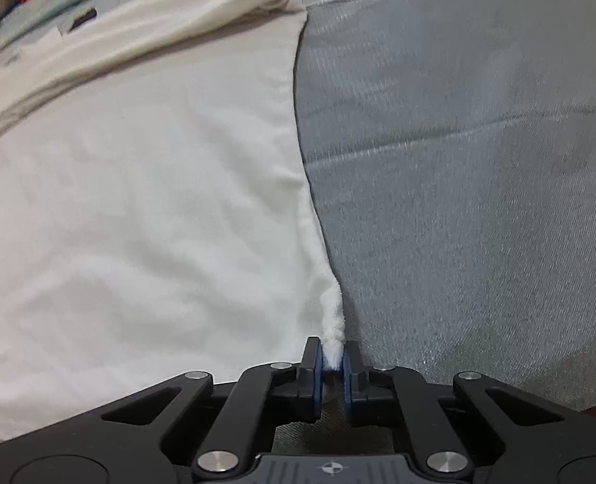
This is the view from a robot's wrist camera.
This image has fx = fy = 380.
(1) Which of the spot at (199, 259) and the spot at (187, 419) is the camera farther from?
Solution: spot at (199, 259)
